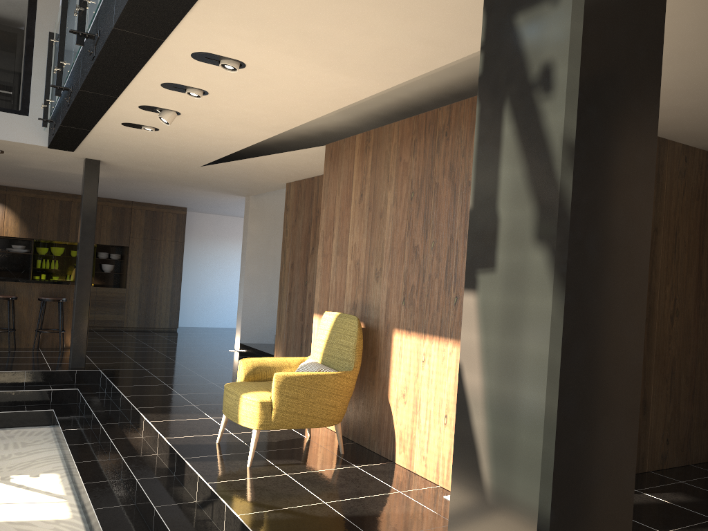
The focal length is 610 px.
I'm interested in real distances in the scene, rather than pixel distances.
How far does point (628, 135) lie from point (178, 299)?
43.5 feet

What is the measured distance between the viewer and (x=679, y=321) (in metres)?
5.11

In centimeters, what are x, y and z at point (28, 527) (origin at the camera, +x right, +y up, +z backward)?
(-232, -181, -438)

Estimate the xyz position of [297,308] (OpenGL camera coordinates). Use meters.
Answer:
(-0.76, -0.47, -8.22)

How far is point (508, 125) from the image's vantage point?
2.69 ft

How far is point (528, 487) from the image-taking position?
75cm

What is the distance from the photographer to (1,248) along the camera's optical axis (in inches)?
485

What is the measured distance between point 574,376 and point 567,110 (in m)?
0.32

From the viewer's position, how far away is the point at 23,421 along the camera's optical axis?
694 centimetres

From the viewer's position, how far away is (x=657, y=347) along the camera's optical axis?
496cm

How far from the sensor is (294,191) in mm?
8533

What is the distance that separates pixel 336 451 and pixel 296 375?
2.76ft

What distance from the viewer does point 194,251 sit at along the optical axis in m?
14.4

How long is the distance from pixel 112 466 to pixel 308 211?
4059 millimetres

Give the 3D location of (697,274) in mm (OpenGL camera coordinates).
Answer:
(2930, -8, -5222)

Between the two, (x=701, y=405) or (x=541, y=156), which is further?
(x=701, y=405)

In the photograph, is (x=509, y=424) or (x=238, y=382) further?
(x=238, y=382)

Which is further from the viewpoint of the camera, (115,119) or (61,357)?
(61,357)

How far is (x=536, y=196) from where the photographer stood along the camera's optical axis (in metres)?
0.77

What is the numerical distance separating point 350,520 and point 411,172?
8.43ft

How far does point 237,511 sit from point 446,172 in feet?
8.63

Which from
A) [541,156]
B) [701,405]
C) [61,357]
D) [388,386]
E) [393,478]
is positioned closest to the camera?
[541,156]

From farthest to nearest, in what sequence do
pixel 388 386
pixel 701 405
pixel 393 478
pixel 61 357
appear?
1. pixel 61 357
2. pixel 701 405
3. pixel 388 386
4. pixel 393 478
